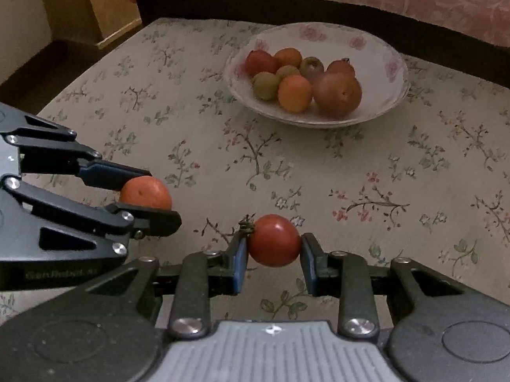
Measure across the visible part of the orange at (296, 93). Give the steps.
Physical span ≈ 3.0 cm
Opposite edges: (278, 90), (312, 97)
Span in the image = √((312 - 278)² + (97 - 90)²) = 35 px
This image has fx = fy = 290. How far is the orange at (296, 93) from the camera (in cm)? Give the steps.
Distance from the camera = focal length · physical span / span in the image = 290 · 3.0 / 35 = 24.9 cm
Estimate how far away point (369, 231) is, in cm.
19.5
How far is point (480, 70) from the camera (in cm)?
28.0
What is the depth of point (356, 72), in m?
0.30
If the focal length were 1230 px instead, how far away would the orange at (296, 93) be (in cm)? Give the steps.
Distance from the camera = focal length · physical span / span in the image = 1230 · 3.0 / 35 = 105.4 cm
